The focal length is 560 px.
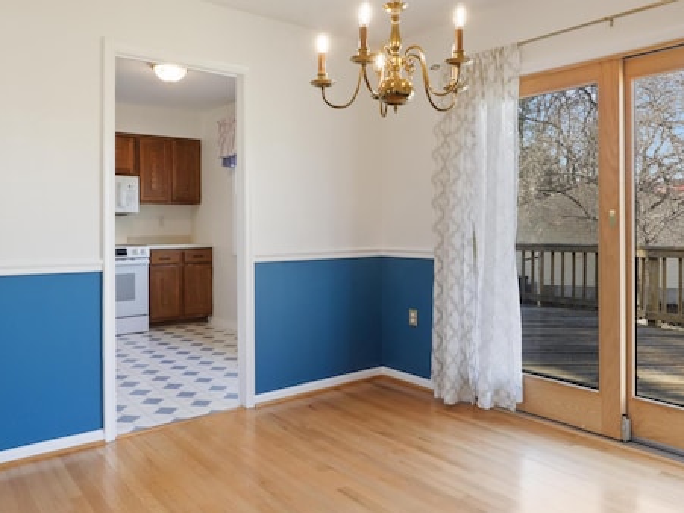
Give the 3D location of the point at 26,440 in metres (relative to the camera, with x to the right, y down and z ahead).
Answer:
(-1.62, 0.94, 2.86)

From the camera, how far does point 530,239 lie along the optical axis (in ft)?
11.4

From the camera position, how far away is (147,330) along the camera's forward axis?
247 inches

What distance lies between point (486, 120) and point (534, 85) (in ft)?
1.15

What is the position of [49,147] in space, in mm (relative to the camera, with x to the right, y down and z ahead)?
(-1542, -572, 2899)

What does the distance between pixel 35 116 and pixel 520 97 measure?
2793mm

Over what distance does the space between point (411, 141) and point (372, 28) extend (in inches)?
33.3

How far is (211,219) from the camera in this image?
22.3 feet

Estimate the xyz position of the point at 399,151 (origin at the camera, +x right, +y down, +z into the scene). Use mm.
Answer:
(437, -806, 4238)

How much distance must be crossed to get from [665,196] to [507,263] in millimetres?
908

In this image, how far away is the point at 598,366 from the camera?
126 inches

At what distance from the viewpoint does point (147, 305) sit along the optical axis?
6.23m

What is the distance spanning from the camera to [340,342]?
4205mm

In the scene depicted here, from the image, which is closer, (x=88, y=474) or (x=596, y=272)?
(x=88, y=474)

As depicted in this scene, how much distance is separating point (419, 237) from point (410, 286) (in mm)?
376

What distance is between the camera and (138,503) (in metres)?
2.40

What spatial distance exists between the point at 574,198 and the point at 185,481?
102 inches

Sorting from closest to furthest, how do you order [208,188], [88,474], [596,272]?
[88,474] < [596,272] < [208,188]

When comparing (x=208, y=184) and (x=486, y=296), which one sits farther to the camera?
(x=208, y=184)

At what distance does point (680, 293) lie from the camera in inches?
114

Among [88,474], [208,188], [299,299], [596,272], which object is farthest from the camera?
[208,188]

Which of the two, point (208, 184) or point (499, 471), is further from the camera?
point (208, 184)

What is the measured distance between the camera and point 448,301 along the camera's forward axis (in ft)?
12.1
